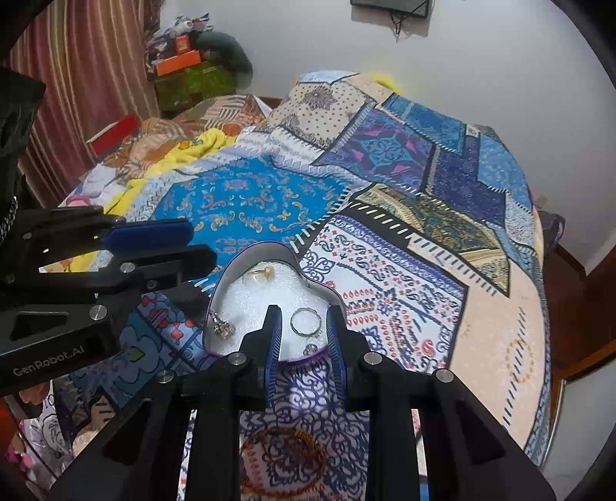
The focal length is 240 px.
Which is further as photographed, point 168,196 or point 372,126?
point 372,126

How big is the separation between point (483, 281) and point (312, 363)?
219mm

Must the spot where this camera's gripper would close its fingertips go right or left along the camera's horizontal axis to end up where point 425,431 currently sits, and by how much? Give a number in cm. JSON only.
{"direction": "right", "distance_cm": 4.0}

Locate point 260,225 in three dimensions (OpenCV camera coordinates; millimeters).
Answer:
(-44, -33, 261)

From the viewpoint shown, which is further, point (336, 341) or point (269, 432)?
point (269, 432)

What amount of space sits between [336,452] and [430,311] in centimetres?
14.7

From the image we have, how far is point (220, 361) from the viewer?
0.248ft

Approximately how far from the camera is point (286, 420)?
0.447ft

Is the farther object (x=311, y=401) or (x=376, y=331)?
(x=376, y=331)

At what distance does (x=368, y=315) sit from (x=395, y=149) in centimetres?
39.9

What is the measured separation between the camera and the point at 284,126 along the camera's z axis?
45.0cm

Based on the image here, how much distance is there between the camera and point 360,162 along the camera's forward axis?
0.42 meters

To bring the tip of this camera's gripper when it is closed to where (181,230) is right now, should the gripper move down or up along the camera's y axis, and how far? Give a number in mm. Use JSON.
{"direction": "up", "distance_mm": 51}

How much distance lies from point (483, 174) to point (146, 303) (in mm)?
693

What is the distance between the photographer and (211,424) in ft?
0.16

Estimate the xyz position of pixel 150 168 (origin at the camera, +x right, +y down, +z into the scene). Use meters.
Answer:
(-0.372, -0.215, 0.478)

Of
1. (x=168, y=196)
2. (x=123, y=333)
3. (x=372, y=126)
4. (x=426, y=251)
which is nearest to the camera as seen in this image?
(x=123, y=333)

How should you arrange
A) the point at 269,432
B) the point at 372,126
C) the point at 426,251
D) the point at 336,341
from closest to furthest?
1. the point at 336,341
2. the point at 269,432
3. the point at 426,251
4. the point at 372,126

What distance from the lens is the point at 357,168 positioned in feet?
1.30

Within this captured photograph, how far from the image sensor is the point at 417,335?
182 millimetres

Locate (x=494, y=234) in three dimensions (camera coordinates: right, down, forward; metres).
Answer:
(0.339, -0.035, 0.311)

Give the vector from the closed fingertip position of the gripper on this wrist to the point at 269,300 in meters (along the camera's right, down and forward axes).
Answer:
(-0.024, -0.003, 0.046)

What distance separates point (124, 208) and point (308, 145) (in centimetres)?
38.6

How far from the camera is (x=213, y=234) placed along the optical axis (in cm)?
23.6

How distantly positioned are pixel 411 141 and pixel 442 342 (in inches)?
17.61

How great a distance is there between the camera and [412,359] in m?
0.17

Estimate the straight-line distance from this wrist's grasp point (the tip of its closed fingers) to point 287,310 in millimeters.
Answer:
42
